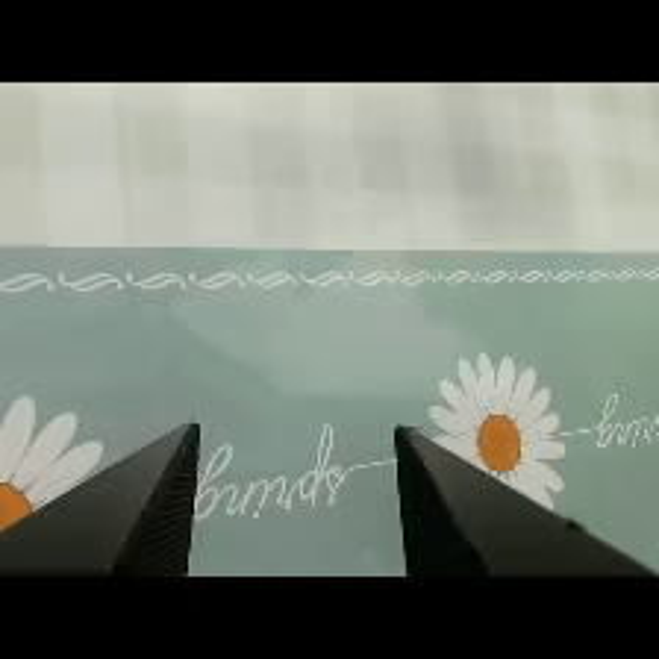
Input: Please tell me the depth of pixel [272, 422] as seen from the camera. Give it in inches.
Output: 15.7 in from the camera.
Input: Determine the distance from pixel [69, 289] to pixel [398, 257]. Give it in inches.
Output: About 8.2 in, straight-line.
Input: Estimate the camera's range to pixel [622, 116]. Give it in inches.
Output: Estimated at 23.4 in.
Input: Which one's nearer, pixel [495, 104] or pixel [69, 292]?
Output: Pixel [69, 292].
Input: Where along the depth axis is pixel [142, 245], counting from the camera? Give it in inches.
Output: The depth is 15.0 in.
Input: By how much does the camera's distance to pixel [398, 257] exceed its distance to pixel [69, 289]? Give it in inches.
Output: It's 4.1 in farther away.
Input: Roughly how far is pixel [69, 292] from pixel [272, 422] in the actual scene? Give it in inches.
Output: About 5.1 in, straight-line.
